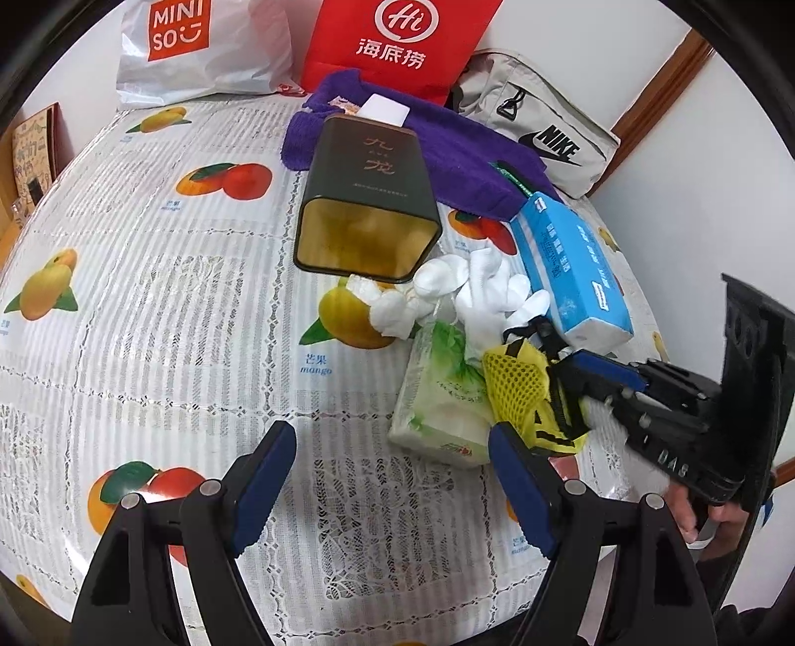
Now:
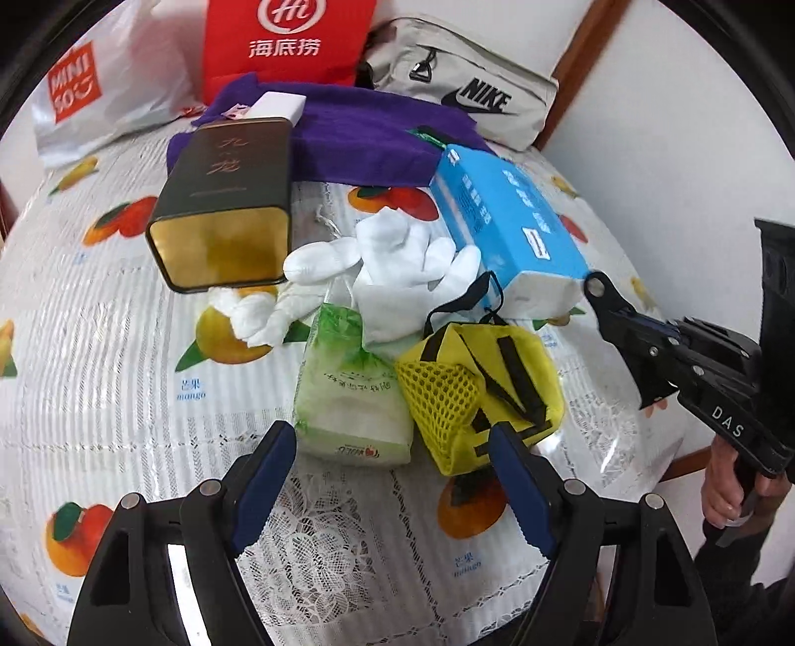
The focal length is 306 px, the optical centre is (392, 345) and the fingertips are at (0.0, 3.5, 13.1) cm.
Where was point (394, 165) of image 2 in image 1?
[488, 198]
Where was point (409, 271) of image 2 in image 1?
[498, 301]
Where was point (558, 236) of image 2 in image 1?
[614, 292]
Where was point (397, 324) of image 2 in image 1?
[489, 346]
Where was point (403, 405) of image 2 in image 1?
[489, 415]
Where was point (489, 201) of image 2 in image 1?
[568, 253]
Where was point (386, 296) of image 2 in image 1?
[487, 322]
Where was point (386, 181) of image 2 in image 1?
[479, 210]
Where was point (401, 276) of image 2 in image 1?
[493, 304]
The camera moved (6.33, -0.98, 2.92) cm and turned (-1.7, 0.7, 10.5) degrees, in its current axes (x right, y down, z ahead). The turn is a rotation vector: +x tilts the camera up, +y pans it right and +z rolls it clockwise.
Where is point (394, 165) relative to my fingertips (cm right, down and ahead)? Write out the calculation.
Match in image 1: (488, 198)
Lens distortion: too large to triangulate
Depth ≈ 23.9 cm
Right of the camera ≈ 0.2 cm
Down from the camera ≈ -16.0 cm
From the fingertips = (right, down, depth) − fingertips = (0.2, -16.0, 23.9) − (0.0, 3.5, 13.1) = (0.2, -19.5, 10.8) cm
Would the fingertips close on that exact spot? no
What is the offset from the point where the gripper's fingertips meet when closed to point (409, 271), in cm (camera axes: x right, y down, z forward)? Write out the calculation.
Match in image 1: (498, 301)
Lens distortion: too large to triangulate
Depth ≈ 17.9 cm
Right of the camera = (x − centre x) × depth ÷ focal length = (409 − 392) × 17.9 ÷ 306 = 1.0 cm
Down from the camera = (y − centre y) × depth ÷ focal length = (271 − 345) × 17.9 ÷ 306 = -4.3 cm
From the fingertips = (right, down, depth) − fingertips = (1.0, -4.3, 17.9) − (0.0, 3.5, 13.1) = (1.0, -7.8, 4.8) cm
Would the fingertips close on that exact spot? no
